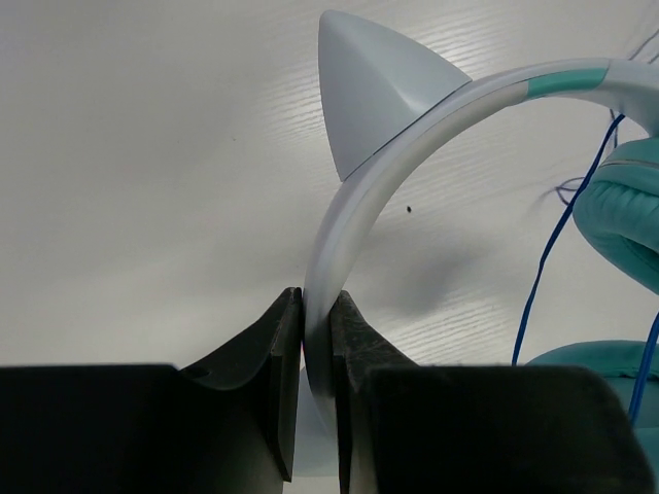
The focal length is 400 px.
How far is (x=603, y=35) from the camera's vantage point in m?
0.299

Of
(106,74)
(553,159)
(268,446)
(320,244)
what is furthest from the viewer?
(553,159)

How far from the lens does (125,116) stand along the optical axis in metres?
0.272

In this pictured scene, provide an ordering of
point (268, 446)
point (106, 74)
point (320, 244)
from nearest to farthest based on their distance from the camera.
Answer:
point (268, 446), point (320, 244), point (106, 74)

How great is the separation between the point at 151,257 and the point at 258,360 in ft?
0.756

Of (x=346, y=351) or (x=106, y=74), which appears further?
(x=106, y=74)

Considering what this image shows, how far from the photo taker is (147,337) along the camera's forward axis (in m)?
0.287

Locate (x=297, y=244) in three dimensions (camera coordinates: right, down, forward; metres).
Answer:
(-0.026, -0.006, 0.292)

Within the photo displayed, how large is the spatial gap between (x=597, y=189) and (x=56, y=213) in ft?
1.023

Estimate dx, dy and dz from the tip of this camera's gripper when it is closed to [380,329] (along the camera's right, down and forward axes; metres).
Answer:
(0.042, 0.042, 0.154)

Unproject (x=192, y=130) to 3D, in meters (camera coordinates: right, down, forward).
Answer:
(-0.097, -0.085, 0.277)

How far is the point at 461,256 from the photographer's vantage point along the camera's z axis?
0.305m

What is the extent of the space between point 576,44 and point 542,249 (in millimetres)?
155

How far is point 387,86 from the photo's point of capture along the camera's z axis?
0.366 ft

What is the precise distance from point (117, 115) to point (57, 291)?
12.9cm

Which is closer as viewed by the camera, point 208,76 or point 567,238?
point 208,76

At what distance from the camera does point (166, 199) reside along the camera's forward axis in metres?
0.280

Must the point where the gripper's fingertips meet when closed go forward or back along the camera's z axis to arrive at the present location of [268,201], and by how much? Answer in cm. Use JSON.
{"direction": "forward", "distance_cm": 13.7}

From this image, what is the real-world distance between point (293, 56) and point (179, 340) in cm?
21.7

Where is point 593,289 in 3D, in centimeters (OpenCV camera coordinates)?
(20.7, 2.9, 31.7)

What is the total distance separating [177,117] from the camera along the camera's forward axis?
275 millimetres

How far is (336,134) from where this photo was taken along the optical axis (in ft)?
0.412

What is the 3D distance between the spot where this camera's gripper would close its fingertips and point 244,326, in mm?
160

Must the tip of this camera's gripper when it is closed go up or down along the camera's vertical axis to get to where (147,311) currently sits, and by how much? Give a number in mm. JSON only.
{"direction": "down", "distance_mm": 26}

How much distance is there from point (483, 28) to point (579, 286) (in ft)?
0.688

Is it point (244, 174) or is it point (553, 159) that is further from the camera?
point (553, 159)

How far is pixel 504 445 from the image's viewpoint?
3.0 cm
